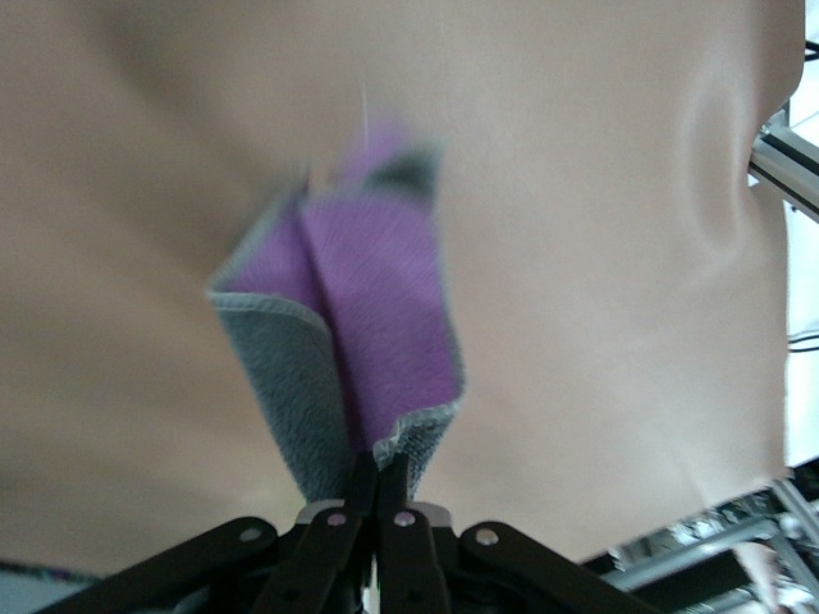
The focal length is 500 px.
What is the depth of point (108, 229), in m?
0.422
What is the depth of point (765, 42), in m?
0.440
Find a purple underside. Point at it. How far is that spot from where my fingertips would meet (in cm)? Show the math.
Where the fingertips would meet: at (382, 499), depth ≈ 16.4 cm
Purple underside: at (353, 256), depth ≈ 21.4 cm
Forward = object depth − fingertip depth = 21.4 − 16.4 = 5.0 cm
Right of the fingertips ≈ -1.5 cm
Down from the fingertips ≈ -8.6 cm
Total distance = √(forward² + right² + down²) = √(5.0² + (-1.5)² + (-8.6)²) = 10.1 cm
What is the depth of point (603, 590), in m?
0.094
